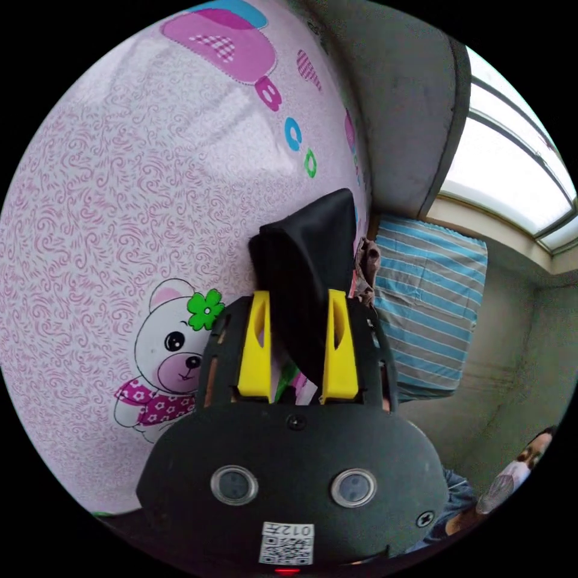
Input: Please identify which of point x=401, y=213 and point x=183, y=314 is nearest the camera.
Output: Pretty sure it's point x=183, y=314.
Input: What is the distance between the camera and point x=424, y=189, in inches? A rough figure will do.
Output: 28 inches, roughly.
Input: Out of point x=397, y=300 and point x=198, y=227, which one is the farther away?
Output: Point x=397, y=300 lies farther out.
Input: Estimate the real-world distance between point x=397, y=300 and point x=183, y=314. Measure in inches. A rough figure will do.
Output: Around 45 inches.
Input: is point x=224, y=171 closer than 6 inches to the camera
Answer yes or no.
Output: Yes.
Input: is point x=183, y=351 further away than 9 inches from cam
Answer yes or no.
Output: No.
